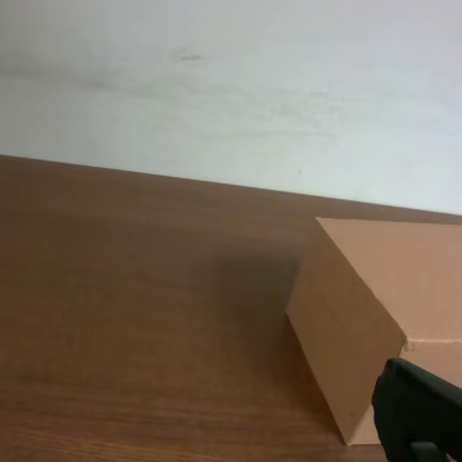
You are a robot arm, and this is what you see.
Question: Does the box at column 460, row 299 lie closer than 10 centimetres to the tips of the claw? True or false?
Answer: false

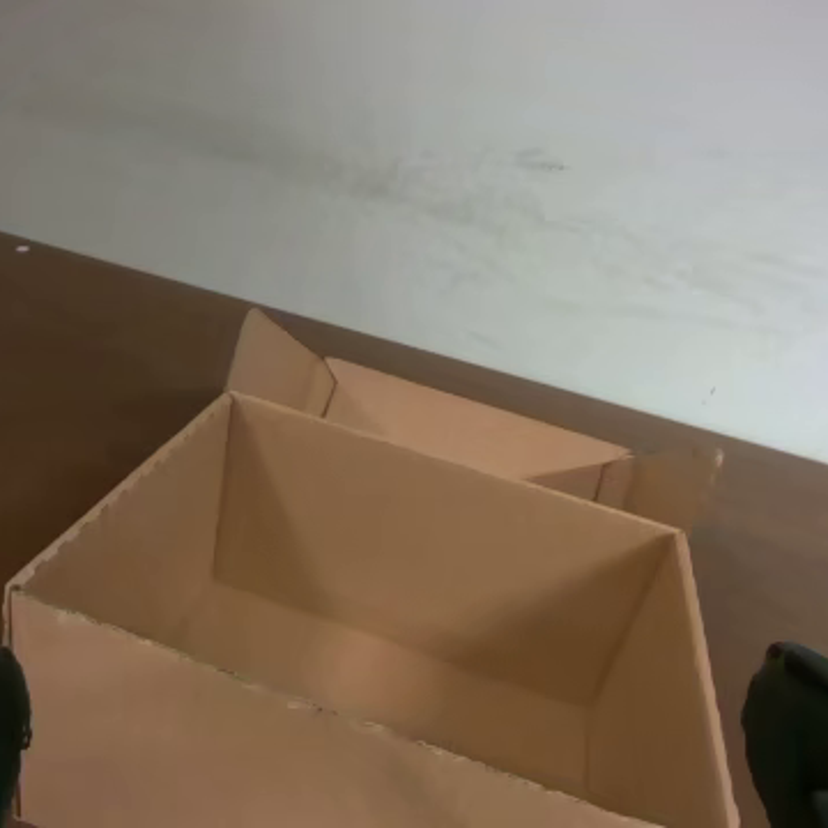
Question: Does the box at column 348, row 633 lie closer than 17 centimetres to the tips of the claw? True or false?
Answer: false

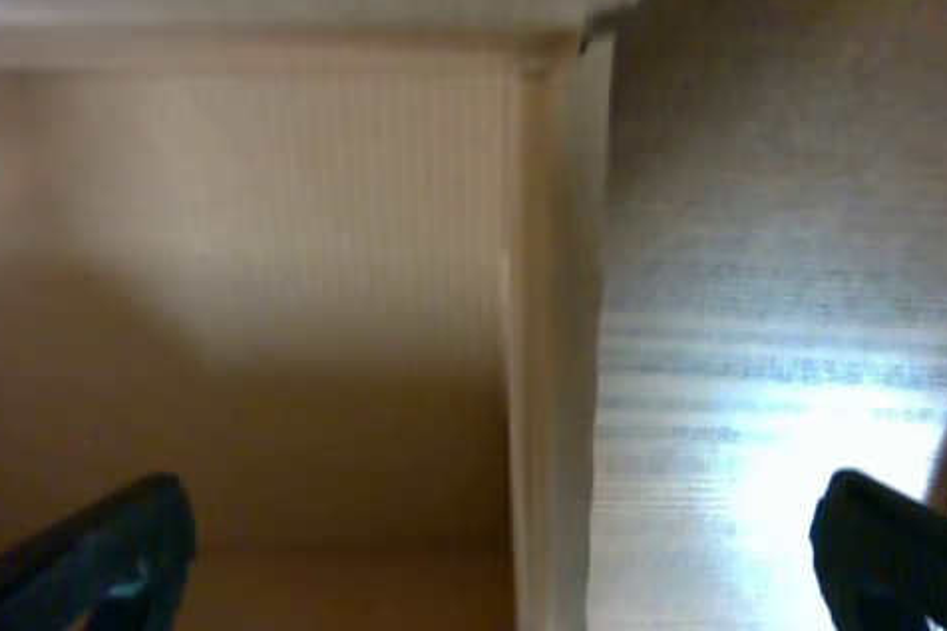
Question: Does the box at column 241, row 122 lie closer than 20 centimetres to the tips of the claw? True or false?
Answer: true

